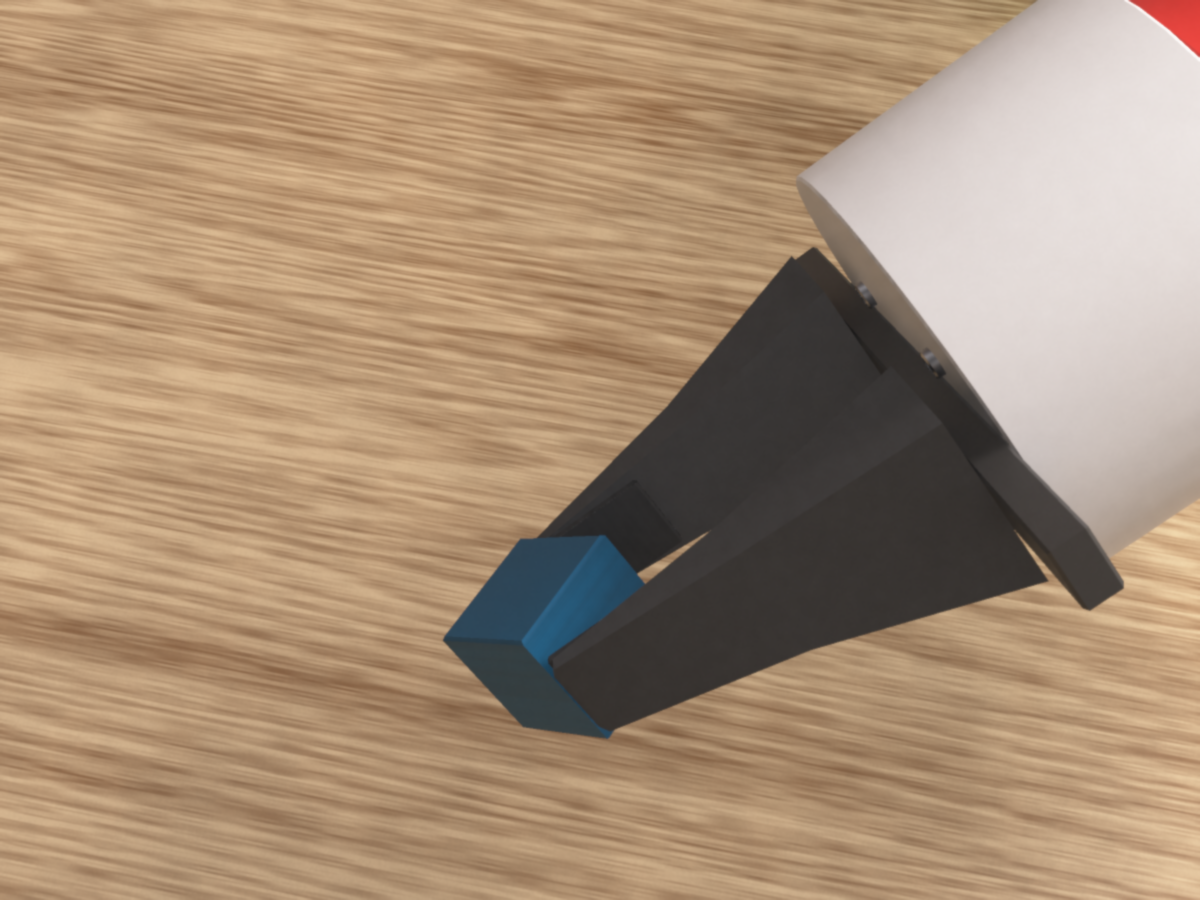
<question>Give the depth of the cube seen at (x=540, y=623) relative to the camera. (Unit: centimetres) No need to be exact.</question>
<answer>around 23 centimeters</answer>
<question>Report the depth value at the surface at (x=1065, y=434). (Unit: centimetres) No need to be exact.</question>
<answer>around 20 centimeters</answer>
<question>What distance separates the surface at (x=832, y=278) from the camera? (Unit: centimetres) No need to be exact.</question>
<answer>around 28 centimeters</answer>
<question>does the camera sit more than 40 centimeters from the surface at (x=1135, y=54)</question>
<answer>no</answer>
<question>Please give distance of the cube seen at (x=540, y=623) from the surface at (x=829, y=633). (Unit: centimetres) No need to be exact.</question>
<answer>around 5 centimeters</answer>
